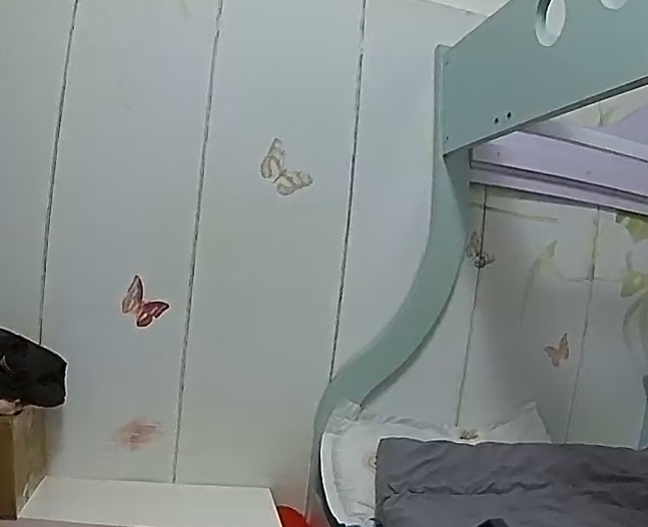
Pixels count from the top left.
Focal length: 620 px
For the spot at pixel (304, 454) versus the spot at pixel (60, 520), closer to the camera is the spot at pixel (60, 520).
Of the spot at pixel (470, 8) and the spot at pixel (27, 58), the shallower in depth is the spot at pixel (27, 58).
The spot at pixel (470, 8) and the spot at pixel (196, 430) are 1.47 m apart.
